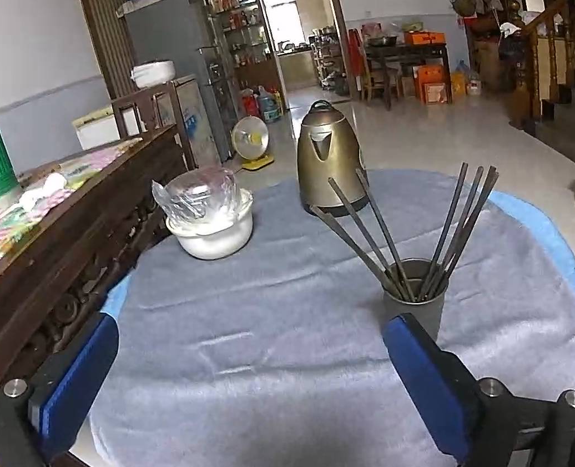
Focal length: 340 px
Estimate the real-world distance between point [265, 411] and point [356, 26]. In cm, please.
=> 467.5 cm
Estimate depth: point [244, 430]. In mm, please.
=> Looks like 347 mm.
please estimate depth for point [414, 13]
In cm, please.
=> The camera is 367.6 cm from point [414, 13].
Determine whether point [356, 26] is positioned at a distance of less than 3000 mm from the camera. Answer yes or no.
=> No
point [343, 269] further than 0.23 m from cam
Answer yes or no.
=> Yes
